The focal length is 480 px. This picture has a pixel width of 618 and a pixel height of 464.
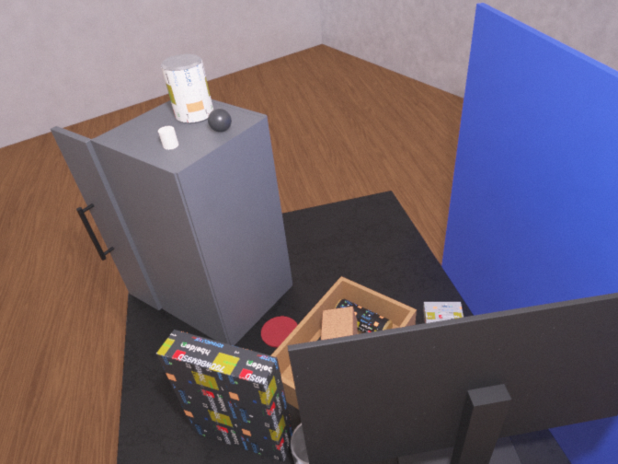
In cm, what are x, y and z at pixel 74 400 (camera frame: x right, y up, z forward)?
(-88.5, -64.0, 187.4)

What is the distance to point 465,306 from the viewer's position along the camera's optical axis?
1.136 meters

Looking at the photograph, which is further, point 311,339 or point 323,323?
point 311,339

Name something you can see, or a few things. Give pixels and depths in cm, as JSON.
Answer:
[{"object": "ball", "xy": [219, 120], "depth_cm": 87.1}, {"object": "can", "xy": [188, 87], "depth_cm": 88.9}, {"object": "box", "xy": [229, 393], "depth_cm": 78.9}, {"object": "coaster", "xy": [277, 330], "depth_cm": 112.7}]

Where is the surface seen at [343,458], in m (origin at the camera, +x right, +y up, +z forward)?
(0.055, -0.359, 0.753)

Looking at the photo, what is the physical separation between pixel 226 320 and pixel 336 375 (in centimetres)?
50.1

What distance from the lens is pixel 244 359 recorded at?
766 millimetres

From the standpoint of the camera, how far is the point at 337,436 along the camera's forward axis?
705 mm

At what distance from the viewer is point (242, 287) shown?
1.062 metres

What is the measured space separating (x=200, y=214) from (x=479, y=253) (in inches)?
38.34

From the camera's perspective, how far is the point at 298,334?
1.040m

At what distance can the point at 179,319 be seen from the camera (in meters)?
1.188

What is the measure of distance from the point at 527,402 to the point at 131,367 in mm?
825

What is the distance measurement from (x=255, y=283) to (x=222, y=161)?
330 mm

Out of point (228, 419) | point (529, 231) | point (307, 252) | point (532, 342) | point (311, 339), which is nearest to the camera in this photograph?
point (532, 342)

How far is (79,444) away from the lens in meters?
1.737

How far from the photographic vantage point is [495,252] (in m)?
1.398

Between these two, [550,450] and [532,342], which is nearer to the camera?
[532,342]
